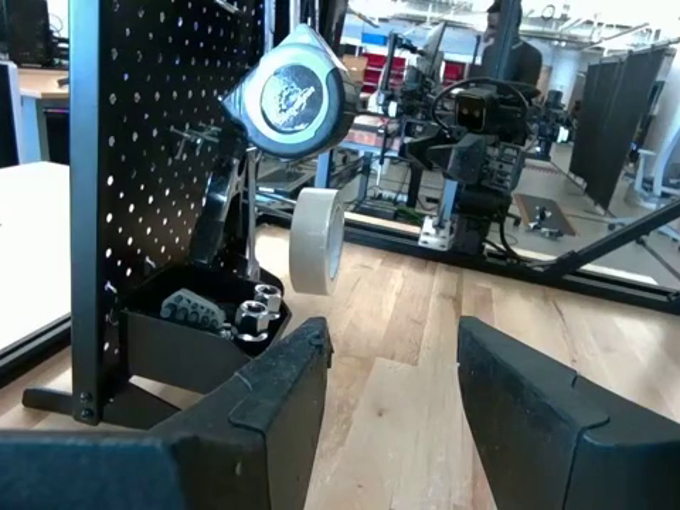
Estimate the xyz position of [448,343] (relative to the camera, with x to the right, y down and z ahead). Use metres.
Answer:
(0.126, 0.103, 0.528)

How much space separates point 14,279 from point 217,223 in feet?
1.036

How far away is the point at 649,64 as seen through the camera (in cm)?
345.5

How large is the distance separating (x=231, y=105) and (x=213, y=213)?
0.127 metres

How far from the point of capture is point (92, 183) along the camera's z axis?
0.257 metres

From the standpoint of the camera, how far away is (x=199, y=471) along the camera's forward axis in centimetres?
3.8

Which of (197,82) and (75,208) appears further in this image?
(197,82)

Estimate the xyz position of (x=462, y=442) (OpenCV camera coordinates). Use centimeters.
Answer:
(10.4, 15.9, 38.2)

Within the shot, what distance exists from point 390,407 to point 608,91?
4.232 metres

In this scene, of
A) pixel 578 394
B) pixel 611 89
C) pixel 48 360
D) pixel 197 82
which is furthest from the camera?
pixel 611 89

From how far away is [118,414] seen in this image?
0.317 metres

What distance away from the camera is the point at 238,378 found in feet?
0.242

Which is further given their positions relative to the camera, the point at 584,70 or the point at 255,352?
the point at 584,70

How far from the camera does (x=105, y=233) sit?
274mm

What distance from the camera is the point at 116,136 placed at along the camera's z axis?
0.878ft

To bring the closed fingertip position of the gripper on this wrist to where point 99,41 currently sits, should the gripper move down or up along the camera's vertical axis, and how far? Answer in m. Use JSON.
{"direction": "up", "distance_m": 0.129}

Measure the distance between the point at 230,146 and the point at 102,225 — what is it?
0.405ft

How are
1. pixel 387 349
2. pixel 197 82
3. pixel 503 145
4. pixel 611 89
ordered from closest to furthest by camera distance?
pixel 197 82
pixel 387 349
pixel 503 145
pixel 611 89

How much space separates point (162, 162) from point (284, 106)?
0.419 feet

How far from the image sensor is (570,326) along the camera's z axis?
609mm

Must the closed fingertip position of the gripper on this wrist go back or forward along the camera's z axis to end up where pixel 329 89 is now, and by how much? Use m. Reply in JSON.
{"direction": "forward", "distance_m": 0.129}

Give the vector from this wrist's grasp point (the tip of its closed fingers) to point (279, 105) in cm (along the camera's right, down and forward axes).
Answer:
(-4.6, -9.9, 13.5)

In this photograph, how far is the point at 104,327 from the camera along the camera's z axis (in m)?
0.285

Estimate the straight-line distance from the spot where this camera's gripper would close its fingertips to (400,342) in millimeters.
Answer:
419

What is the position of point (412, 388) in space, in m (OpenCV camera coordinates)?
(0.071, 0.130, 0.442)

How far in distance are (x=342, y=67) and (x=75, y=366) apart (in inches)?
9.26
